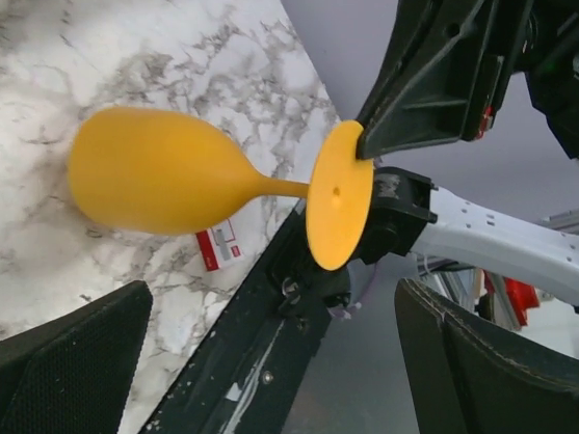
As far as I can tell, the spot at pixel column 332, row 272 is 54.0 centimeters from the camera.
Depth comparison of the spot at pixel column 440, row 221 and the spot at pixel column 203, row 386: the farther is the spot at pixel column 440, row 221.
Seen from the camera, the spot at pixel column 297, row 139 lies at a depth of 59.5 centimeters.
The vector from the spot at pixel column 179, row 334 to the spot at pixel column 297, row 139 has a length of 32.4 centimeters.
